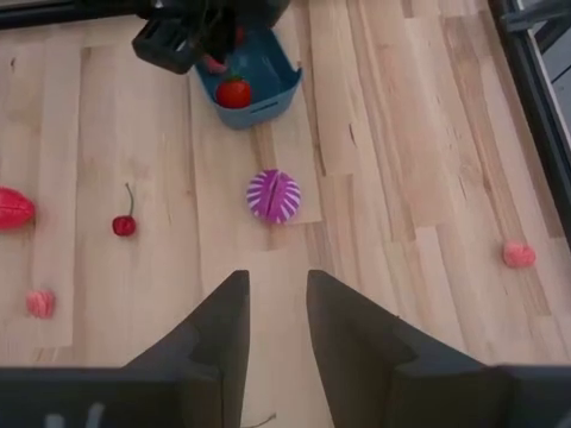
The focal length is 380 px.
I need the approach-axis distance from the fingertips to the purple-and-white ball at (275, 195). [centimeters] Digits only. 27.9
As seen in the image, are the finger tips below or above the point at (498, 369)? above
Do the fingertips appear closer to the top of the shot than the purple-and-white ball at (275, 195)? no
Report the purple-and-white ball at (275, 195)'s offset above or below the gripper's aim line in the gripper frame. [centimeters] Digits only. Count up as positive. -6.1
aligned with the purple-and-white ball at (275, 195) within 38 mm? no
